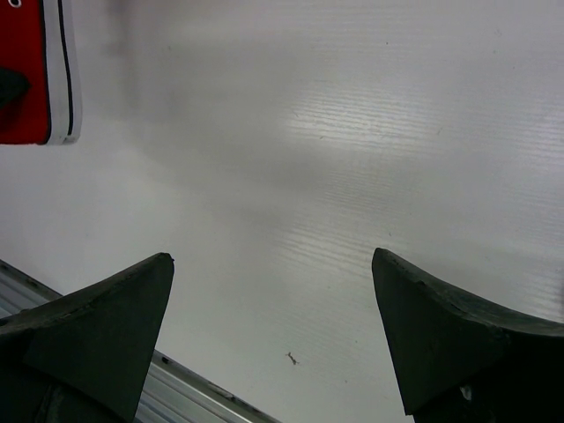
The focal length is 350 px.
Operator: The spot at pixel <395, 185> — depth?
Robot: 25.4 centimeters
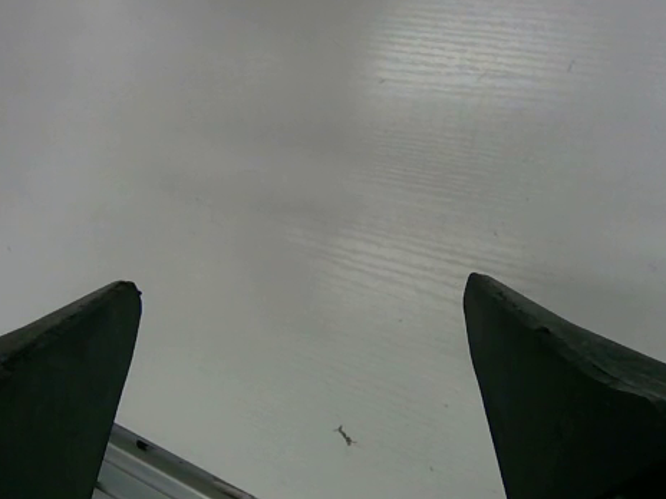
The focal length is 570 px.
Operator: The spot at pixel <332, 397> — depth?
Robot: 32.9 centimeters
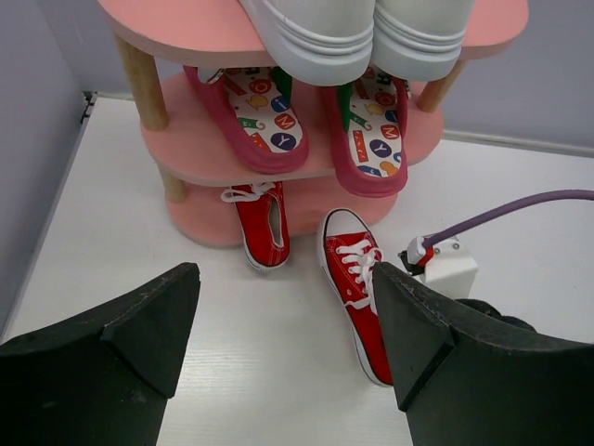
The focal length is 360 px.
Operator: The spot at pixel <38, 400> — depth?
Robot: 5.9 centimeters
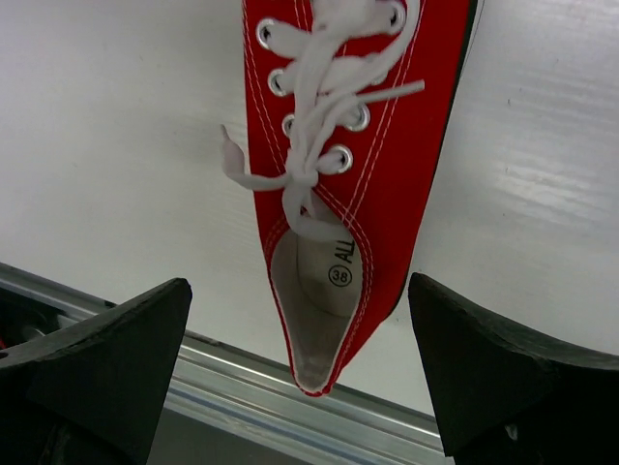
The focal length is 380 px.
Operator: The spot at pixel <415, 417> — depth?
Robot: 27.0 centimeters
